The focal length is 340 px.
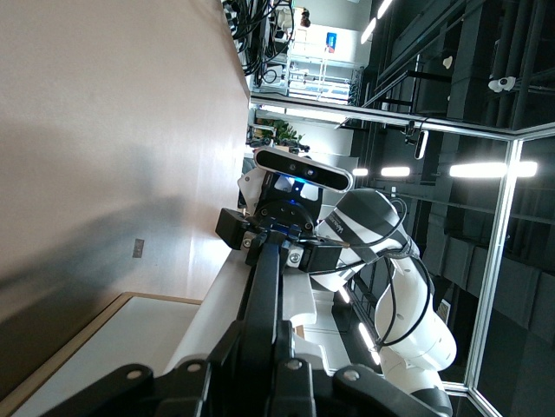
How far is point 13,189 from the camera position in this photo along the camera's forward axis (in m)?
0.20

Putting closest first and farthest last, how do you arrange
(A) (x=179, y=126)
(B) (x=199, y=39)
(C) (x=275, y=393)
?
(C) (x=275, y=393)
(A) (x=179, y=126)
(B) (x=199, y=39)

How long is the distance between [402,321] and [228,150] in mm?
709

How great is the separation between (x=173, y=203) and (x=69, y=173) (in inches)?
11.08

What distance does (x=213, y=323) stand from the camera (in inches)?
7.40

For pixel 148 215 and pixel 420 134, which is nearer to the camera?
pixel 148 215

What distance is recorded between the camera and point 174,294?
0.62m

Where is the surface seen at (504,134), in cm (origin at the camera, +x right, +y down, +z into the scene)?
(96.0, -33.4, 142.8)

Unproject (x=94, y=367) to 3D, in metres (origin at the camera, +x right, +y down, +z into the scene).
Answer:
(-0.144, 0.120, 0.257)

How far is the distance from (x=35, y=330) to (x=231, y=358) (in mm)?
195

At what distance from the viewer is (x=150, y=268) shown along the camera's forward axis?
0.47m

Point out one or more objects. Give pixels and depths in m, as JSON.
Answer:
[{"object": "handle", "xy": [264, 287], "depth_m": 0.171}]

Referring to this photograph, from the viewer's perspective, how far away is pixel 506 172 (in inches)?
57.55

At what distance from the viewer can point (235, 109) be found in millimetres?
1106

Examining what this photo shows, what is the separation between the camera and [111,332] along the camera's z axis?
0.30m

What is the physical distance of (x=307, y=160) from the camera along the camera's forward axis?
323mm

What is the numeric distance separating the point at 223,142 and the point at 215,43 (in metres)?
0.30

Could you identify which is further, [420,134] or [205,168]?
[420,134]
